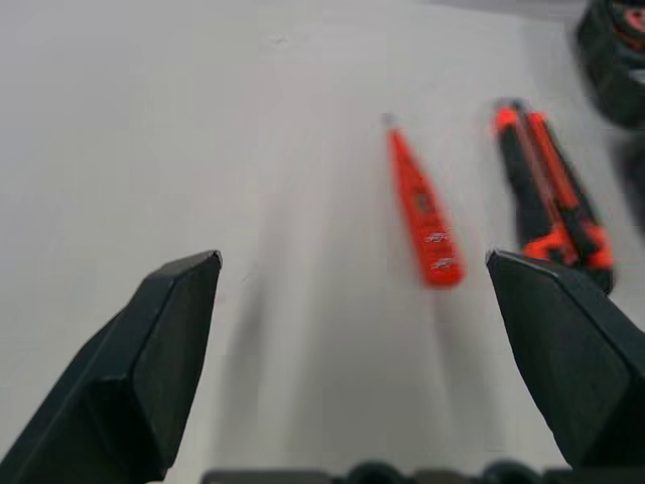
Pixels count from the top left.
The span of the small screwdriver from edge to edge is 0.018 m.
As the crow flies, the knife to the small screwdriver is 0.069 m.
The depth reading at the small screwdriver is 0.188 m.
